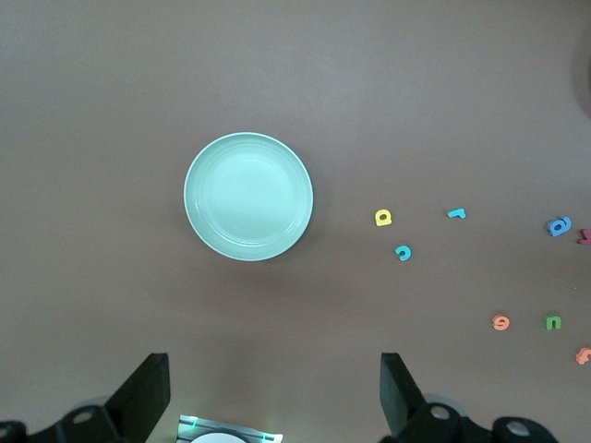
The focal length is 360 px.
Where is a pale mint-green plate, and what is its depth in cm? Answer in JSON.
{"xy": [249, 197], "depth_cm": 56.6}
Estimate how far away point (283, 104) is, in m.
0.539
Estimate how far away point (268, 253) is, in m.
0.570
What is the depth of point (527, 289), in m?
0.596
